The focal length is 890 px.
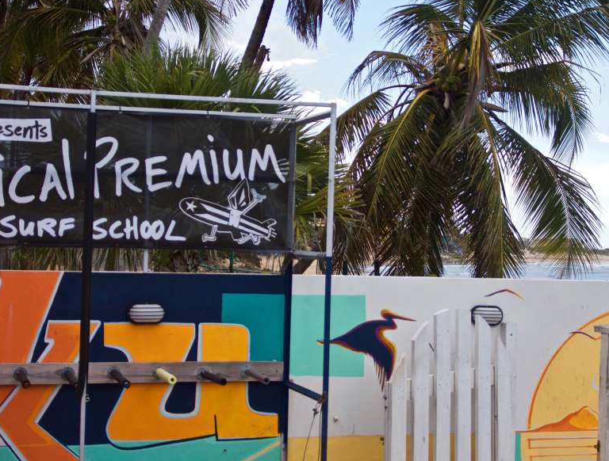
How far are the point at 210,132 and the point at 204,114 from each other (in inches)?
5.9

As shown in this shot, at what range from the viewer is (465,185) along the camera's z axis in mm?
13486

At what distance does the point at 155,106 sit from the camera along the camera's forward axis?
349 inches

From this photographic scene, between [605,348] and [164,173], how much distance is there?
3.59 metres

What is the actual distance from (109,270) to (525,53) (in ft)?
25.3

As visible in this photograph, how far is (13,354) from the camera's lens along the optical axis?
6867 mm

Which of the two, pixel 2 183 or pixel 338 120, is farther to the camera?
pixel 338 120

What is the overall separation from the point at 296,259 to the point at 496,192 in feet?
19.0

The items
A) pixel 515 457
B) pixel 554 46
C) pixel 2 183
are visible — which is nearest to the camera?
pixel 2 183

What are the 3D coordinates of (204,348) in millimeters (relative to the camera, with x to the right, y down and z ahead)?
(-817, 961, 7294)

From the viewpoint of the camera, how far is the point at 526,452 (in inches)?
332

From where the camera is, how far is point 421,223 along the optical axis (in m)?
13.7

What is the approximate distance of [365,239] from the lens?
13.4 metres

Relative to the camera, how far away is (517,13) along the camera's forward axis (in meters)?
13.7

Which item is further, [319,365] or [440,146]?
[440,146]

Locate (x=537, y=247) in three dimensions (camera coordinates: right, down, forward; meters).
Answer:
(3.47, 0.25, 13.10)

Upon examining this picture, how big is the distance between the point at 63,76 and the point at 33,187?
464 inches

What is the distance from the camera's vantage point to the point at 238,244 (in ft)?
22.7

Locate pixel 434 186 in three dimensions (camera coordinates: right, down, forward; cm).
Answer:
(201, -68, 1360)

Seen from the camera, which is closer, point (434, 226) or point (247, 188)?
point (247, 188)

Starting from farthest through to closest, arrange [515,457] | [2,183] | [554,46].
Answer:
1. [554,46]
2. [515,457]
3. [2,183]

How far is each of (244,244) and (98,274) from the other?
1177 millimetres

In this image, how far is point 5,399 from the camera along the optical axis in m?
6.82
